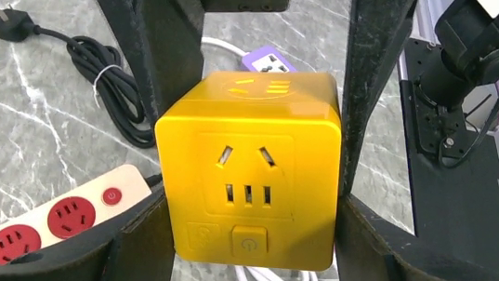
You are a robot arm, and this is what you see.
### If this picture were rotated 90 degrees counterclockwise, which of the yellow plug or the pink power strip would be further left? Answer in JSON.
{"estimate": "the yellow plug"}

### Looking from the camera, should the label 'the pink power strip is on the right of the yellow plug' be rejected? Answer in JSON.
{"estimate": "yes"}

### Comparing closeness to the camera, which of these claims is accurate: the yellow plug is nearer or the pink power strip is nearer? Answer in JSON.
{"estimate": "the yellow plug is nearer"}

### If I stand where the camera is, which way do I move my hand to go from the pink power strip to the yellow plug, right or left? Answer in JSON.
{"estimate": "right"}

